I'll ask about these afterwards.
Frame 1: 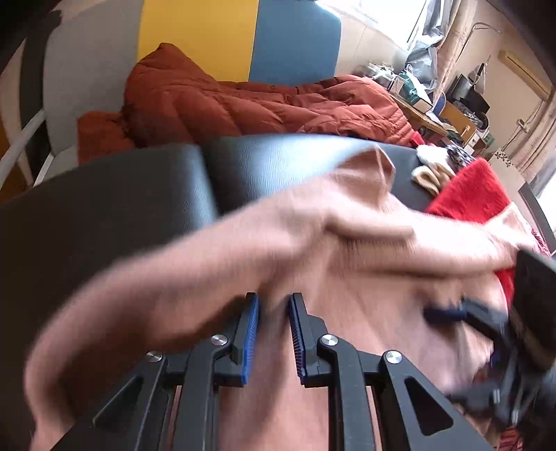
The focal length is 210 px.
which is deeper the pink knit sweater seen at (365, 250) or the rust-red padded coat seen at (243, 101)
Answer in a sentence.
Of the pink knit sweater seen at (365, 250) and the rust-red padded coat seen at (243, 101), the more remote from the camera is the rust-red padded coat.
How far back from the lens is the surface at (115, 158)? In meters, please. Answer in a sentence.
In camera coordinates, the surface at (115, 158) has a depth of 0.193 m.
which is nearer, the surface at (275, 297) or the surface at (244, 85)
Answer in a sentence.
Comparing how far the surface at (275, 297) and the surface at (244, 85) are from the camera, the nearer is the surface at (275, 297).
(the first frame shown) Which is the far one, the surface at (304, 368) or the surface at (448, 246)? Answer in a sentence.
Of the pair the surface at (304, 368) and the surface at (448, 246), the one farther out is the surface at (448, 246).
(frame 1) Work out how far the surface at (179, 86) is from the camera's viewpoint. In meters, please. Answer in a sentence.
Relative to the camera, the surface at (179, 86) sits at a depth of 0.327 m.
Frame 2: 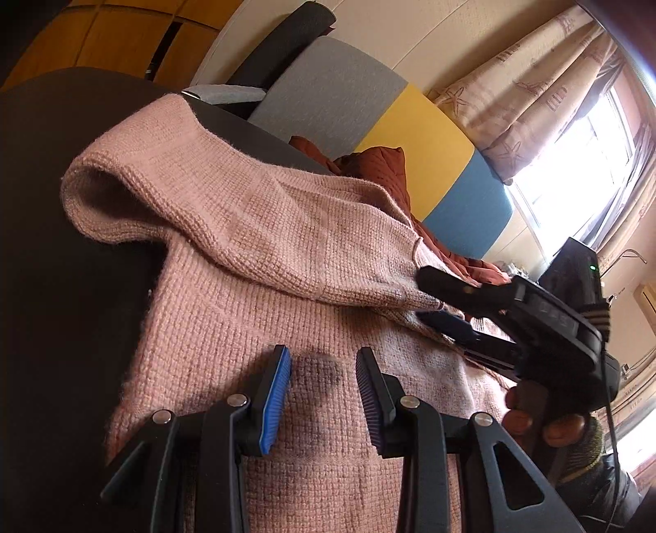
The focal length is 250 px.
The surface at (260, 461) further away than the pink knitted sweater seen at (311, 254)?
Nope.
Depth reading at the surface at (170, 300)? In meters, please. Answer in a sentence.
The estimated depth of the surface at (170, 300) from the camera is 0.091 m.
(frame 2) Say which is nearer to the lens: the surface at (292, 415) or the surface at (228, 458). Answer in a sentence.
Between the surface at (228, 458) and the surface at (292, 415), the nearer to the camera turns out to be the surface at (228, 458).
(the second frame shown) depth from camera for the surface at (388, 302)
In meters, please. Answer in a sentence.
The distance between the lens and the surface at (388, 302) is 0.163 m.
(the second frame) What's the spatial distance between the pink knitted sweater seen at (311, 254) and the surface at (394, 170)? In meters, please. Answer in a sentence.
Between the pink knitted sweater seen at (311, 254) and the surface at (394, 170), the distance is 0.613 m.
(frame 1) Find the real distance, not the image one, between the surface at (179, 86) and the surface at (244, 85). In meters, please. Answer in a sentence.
A straight line from the surface at (179, 86) to the surface at (244, 85) would be 0.292 m long.
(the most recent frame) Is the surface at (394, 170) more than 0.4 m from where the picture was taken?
Yep.
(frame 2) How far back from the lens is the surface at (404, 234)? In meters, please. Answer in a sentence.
The distance from the camera to the surface at (404, 234) is 0.215 m.
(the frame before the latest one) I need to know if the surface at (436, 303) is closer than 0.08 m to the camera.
Nope.
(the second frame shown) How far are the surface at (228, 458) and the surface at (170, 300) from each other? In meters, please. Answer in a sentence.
Taking depth into account, the surface at (228, 458) and the surface at (170, 300) are 0.068 m apart.
